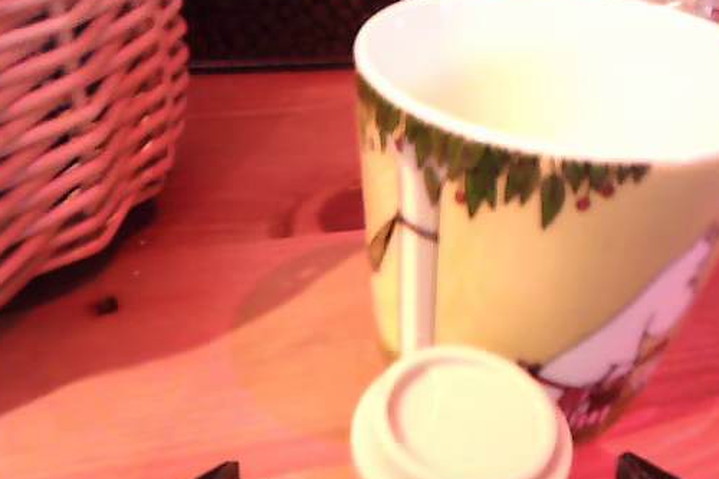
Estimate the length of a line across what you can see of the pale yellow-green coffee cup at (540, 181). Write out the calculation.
Physical size: about 7.2 cm
Edge pixels: (358, 97), (714, 262)
Size in pixels = sqrt((714 - 358)^2 + (262 - 97)^2) = 392 px
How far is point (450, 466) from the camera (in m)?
0.101
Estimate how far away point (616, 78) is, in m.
0.153
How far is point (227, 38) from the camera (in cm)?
29.8
